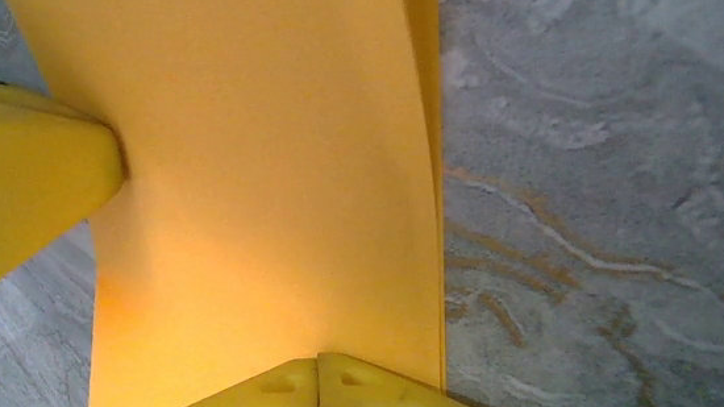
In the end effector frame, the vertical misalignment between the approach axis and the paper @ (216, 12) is 62 mm up.
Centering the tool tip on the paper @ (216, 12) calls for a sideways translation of 17 mm left.
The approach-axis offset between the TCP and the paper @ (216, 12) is 20 mm.
